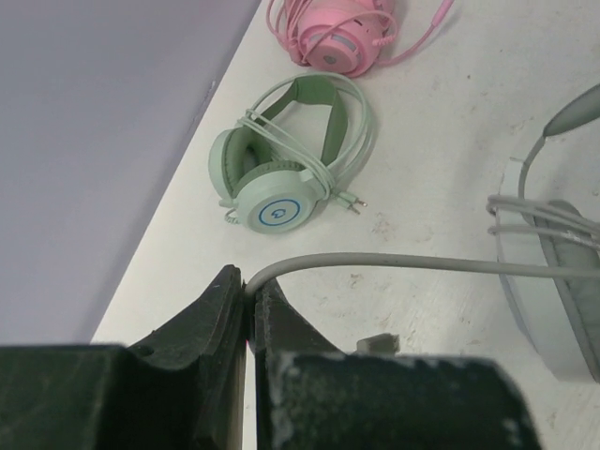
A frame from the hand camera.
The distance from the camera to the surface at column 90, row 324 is 64.2 cm.
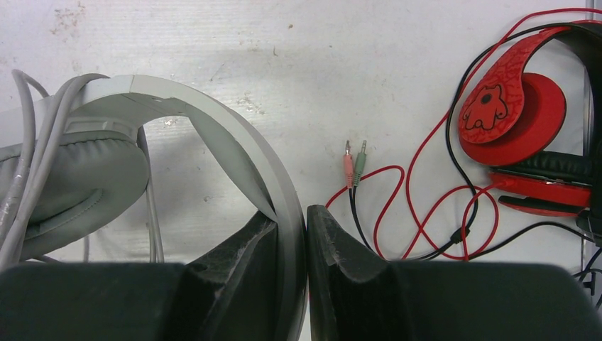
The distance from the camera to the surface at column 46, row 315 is 3.0 cm.
